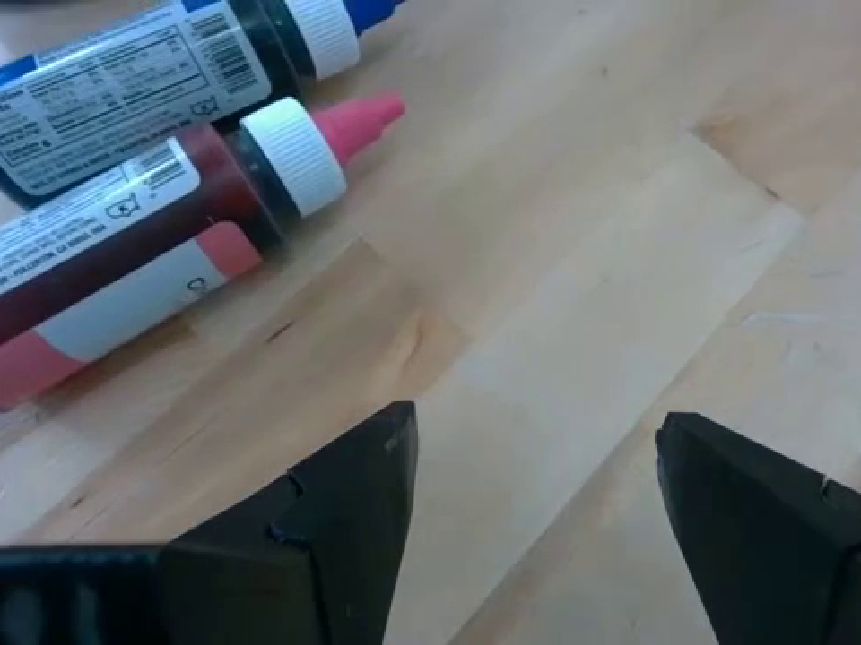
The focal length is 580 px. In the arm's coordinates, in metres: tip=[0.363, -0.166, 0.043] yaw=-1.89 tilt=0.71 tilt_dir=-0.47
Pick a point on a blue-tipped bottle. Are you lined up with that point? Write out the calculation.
Blue-tipped bottle: at (54, 117)
Where the gripper would land, going straight down: (512, 454)
Error right in the image ≈ -0.110 m
Error up in the image ≈ 0.073 m
Image right, in the arm's axes = (cos(yaw), sin(yaw)) = (cos(-1.89), sin(-1.89)) = (-0.314, -0.949)
Image up, in the arm's axes = (-sin(yaw), cos(yaw)) = (0.949, -0.314)
Move = error right × image right + error up × image up = -0.110 × (-0.314, -0.949) + 0.073 × (0.949, -0.314) = (0.104, 0.081) m
Goal = tip + move = (0.363, -0.166) + (0.104, 0.081) = (0.467, -0.085) m
Length of the move = √(0.104² + 0.081²) = 0.132 m
Lined up (within 0.02 m)? 0.132 ≥ 0.02, so no
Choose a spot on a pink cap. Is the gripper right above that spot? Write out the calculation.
Pink cap: at (352, 122)
Where the gripper would land, going straight down: (512, 454)
Error right in the image ≈ -0.042 m
Error up in the image ≈ 0.080 m
Image right, in the arm's axes = (cos(yaw), sin(yaw)) = (cos(-1.89), sin(-1.89)) = (-0.314, -0.949)
Image up, in the arm's axes = (-sin(yaw), cos(yaw)) = (0.949, -0.314)
Move = error right × image right + error up × image up = -0.042 × (-0.314, -0.949) + 0.080 × (0.949, -0.314) = (0.089, 0.015) m
Goal = tip + move = (0.363, -0.166) + (0.089, 0.015) = (0.452, -0.151) m
Length of the move = √(0.089² + 0.015²) = 0.090 m
Lined up (within 0.02 m)? 0.090 ≥ 0.02, so no
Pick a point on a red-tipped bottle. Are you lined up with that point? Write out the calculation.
Red-tipped bottle: at (85, 271)
Where the gripper would land, going straight down: (512, 454)
Error right in the image ≈ -0.093 m
Error up in the image ≈ 0.033 m
Image right, in the arm's axes = (cos(yaw), sin(yaw)) = (cos(-1.89), sin(-1.89)) = (-0.314, -0.949)
Image up, in the arm's axes = (-sin(yaw), cos(yaw)) = (0.949, -0.314)
Move = error right × image right + error up × image up = -0.093 × (-0.314, -0.949) + 0.033 × (0.949, -0.314) = (0.061, 0.078) m
Goal = tip + move = (0.363, -0.166) + (0.061, 0.078) = (0.424, -0.088) m
Length of the move = √(0.061² + 0.078²) = 0.099 m
Lined up (within 0.02 m)? 0.099 ≥ 0.02, so no
